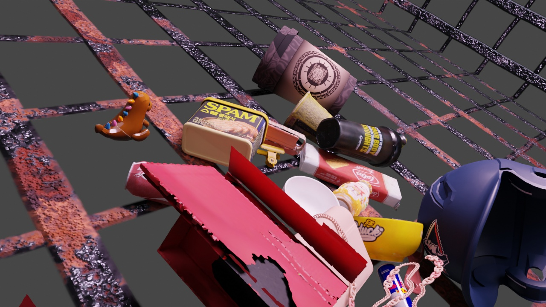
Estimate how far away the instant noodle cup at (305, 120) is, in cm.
90.3
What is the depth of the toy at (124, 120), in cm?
64.5
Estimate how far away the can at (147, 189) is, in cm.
58.6
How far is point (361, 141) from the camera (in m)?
0.817
